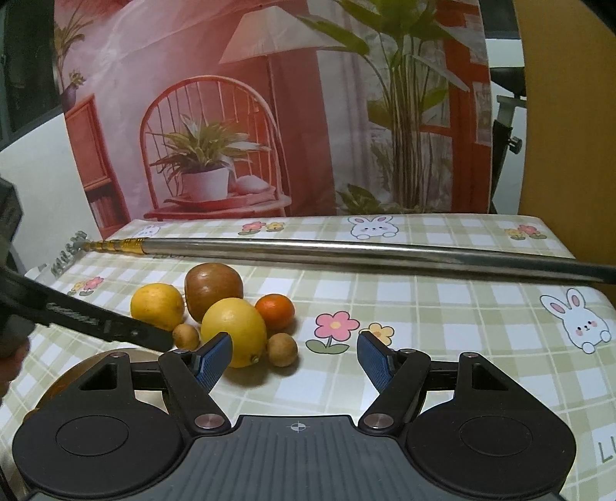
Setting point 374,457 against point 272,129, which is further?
point 272,129

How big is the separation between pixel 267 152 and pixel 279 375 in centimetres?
56.4

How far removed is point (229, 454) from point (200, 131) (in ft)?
2.45

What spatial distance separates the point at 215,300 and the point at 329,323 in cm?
11.0

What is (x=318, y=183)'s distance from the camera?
0.68m

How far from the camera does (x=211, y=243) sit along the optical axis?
1.330ft

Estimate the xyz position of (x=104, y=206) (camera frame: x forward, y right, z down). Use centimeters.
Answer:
(82.0, -66.3, -21.9)

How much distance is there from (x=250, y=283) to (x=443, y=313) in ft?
0.73

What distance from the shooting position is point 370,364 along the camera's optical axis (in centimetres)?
11.2

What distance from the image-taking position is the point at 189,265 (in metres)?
0.41

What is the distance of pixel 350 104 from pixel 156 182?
576 millimetres

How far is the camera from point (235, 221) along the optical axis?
0.54m

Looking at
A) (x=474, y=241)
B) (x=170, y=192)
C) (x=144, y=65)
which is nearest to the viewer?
(x=474, y=241)

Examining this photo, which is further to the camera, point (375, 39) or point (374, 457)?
point (375, 39)

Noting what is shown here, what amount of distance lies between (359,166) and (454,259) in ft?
1.35

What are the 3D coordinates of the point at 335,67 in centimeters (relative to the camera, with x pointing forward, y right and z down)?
(50.5, 8.4, -43.5)

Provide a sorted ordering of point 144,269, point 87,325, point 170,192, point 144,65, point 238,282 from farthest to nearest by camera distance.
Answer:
point 170,192
point 144,65
point 144,269
point 238,282
point 87,325

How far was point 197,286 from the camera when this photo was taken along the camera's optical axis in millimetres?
265

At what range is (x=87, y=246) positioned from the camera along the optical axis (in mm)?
552

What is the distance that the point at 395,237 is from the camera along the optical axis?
0.40m

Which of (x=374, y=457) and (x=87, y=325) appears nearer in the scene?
(x=374, y=457)

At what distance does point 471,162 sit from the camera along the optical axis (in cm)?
54.3

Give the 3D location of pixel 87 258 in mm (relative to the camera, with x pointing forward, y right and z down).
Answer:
(515, -462, -24)
